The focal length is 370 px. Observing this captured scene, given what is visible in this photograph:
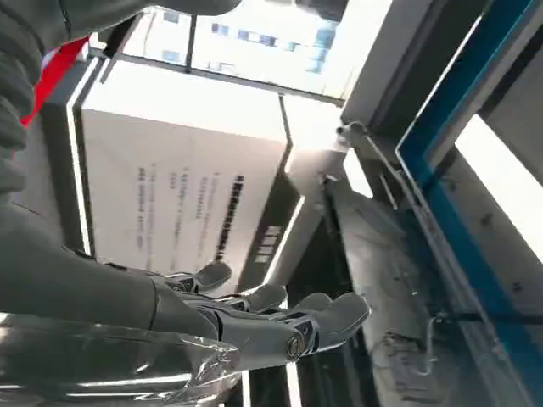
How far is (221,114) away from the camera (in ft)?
11.30

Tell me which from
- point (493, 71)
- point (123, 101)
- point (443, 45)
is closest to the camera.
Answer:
point (493, 71)

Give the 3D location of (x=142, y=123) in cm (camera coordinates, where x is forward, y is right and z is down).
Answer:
(323.2, -113.4, -70.6)

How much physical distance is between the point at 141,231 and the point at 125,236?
0.24 metres

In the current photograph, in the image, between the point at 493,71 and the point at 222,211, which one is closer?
the point at 493,71

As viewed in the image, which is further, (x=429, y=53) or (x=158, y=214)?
(x=158, y=214)

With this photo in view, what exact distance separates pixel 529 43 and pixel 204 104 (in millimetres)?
2575

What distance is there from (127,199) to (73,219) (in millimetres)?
630

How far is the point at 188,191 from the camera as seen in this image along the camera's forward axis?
3.71 m

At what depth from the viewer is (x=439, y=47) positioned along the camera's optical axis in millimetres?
2507

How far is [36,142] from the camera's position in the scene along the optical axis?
302.6 cm

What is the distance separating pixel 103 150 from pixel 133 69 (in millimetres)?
886

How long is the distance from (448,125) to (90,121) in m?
2.87

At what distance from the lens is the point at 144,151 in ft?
11.28

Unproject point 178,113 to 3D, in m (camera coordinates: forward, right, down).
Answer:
(3.346, -0.847, -0.823)

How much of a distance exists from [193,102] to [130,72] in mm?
729

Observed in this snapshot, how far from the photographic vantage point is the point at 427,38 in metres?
2.52

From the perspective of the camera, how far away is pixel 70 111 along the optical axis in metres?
3.07

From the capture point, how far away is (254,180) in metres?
3.52

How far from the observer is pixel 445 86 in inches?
70.10

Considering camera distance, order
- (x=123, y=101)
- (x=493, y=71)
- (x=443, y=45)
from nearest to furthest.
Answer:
(x=493, y=71) → (x=443, y=45) → (x=123, y=101)

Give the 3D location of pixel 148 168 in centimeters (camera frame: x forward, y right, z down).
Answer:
(356.8, -120.1, -34.2)
